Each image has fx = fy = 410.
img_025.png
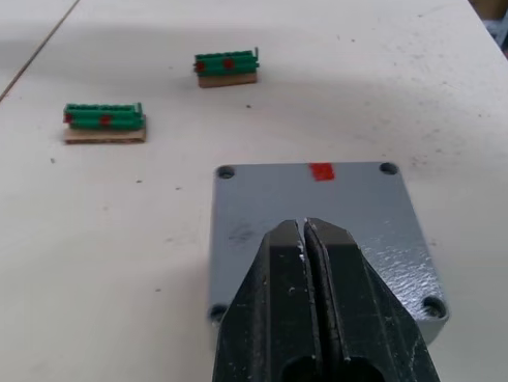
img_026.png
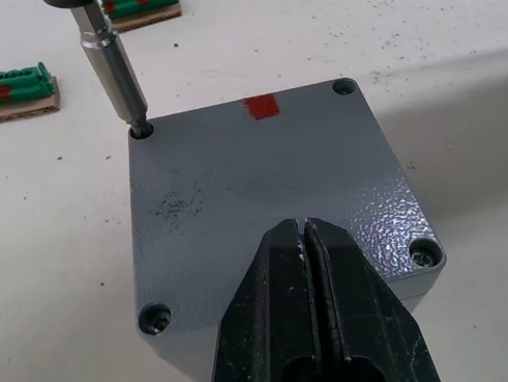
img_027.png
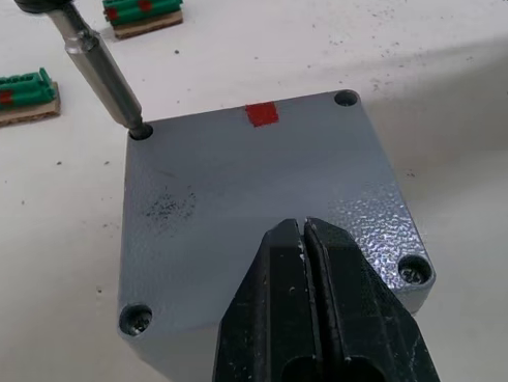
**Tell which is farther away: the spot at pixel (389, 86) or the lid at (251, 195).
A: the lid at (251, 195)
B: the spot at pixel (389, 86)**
B

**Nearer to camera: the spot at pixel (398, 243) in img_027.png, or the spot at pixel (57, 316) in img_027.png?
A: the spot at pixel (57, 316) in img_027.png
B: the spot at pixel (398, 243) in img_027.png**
B

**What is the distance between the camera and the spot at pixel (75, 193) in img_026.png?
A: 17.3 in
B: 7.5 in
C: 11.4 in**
B

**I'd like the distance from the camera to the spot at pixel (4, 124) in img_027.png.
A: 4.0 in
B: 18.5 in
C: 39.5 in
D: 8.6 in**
D

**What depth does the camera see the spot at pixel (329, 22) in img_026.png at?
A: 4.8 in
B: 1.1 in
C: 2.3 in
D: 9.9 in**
D

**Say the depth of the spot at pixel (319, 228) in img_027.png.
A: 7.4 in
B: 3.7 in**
B

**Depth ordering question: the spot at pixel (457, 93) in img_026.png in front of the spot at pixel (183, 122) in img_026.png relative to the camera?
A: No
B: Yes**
A

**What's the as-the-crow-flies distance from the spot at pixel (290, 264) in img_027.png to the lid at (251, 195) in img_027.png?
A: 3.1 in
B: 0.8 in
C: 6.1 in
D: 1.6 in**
D

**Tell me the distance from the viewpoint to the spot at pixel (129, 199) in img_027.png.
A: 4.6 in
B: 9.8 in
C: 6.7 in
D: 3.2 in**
A

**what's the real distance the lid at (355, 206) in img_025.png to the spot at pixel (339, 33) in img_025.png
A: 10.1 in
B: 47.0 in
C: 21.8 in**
A

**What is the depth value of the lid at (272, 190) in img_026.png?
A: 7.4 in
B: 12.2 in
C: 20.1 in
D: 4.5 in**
D

